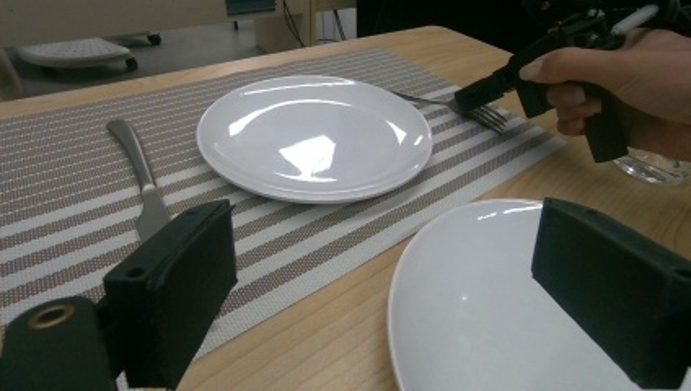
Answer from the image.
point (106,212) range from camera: 9in
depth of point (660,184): 12in
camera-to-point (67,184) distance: 10in
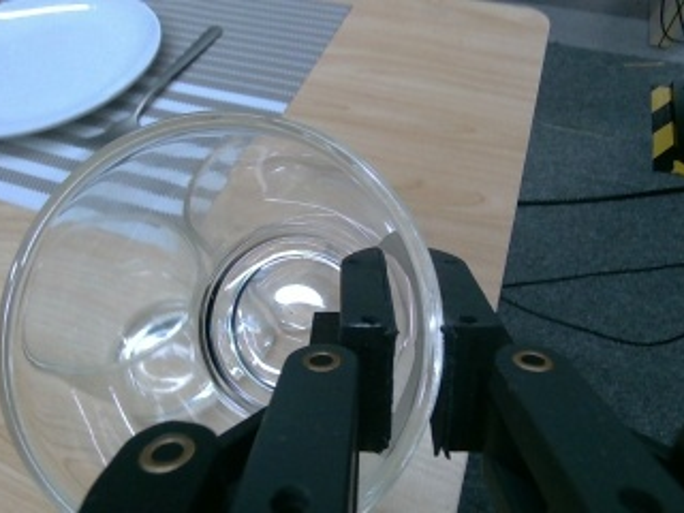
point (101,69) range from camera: 16in
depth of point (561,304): 36in
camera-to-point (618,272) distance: 37in
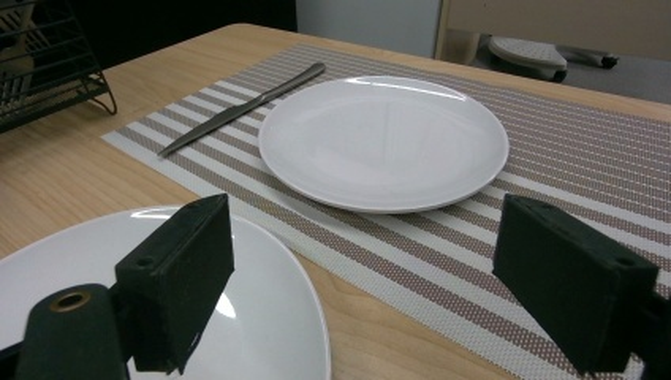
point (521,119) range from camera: 13in
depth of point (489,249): 8in
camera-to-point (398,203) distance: 9in
